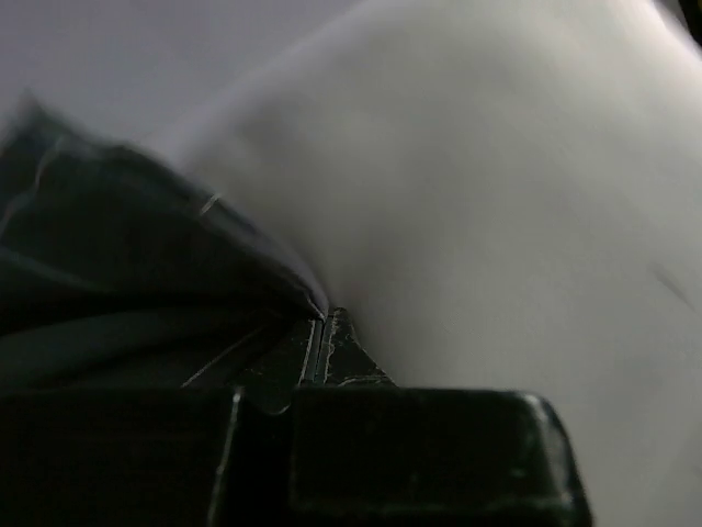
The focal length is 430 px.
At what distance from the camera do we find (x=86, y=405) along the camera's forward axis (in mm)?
35

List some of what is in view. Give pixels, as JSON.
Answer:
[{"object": "pillow", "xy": [493, 199]}]

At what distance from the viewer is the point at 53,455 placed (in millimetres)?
32

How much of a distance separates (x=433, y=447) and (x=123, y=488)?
23 mm

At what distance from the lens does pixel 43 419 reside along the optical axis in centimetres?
3.4

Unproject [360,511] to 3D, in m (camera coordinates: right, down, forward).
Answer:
(0.001, 0.017, 0.029)

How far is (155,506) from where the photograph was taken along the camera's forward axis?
1.18 inches

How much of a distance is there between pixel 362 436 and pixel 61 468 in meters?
0.022

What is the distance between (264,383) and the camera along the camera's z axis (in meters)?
0.082

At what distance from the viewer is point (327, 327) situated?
0.121 m

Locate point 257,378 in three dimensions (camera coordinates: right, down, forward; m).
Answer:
(-0.017, 0.022, 0.085)

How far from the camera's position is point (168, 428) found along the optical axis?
0.033 m

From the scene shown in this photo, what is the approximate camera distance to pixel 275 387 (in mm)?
80
